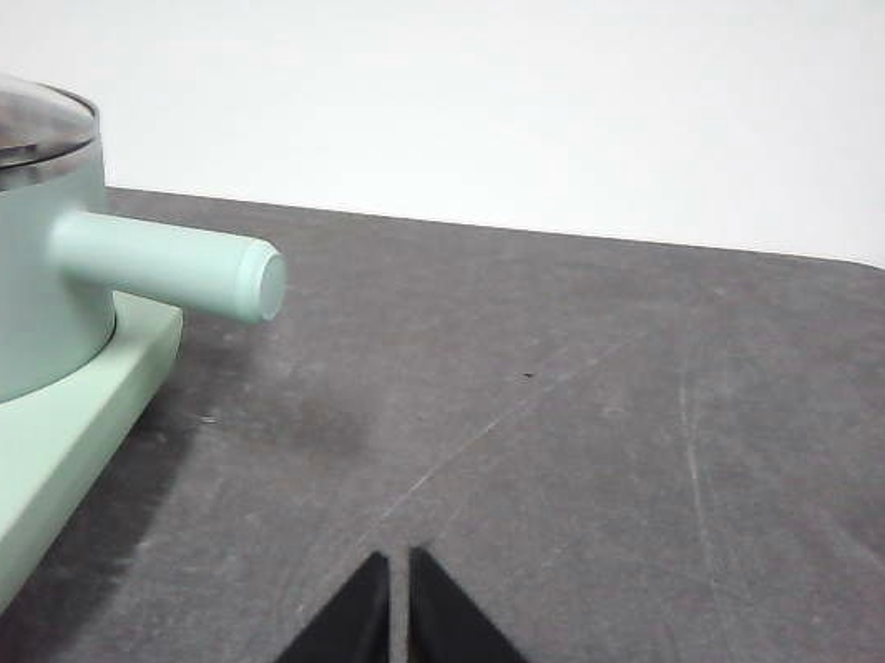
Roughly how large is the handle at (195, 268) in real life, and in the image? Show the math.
True size ≈ 8.6 cm
Endpoints: (52, 240), (285, 287)
Size in the image = √((285 - 52)² + (287 - 240)²) = 238 px
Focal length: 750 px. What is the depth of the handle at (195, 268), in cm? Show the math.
Depth = focal length × true size / size in the image = 750 × 8.6 / 238 = 27.1 cm
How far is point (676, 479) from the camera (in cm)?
37.9
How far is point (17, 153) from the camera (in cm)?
25.8
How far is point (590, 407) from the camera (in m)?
0.433
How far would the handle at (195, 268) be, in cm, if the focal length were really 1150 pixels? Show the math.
Depth = focal length × true size / size in the image = 1150 × 8.6 / 238 = 41.6 cm
